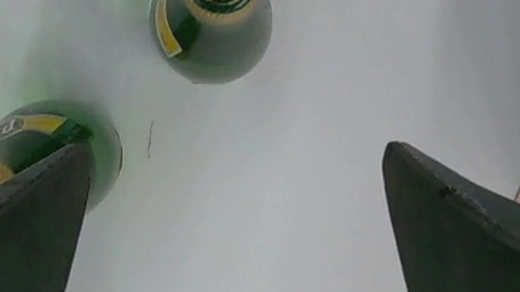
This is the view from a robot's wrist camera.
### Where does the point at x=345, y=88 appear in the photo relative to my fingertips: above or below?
Above.

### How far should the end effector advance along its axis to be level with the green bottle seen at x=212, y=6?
6.4 cm.

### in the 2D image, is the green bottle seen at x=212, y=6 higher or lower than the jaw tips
Higher.

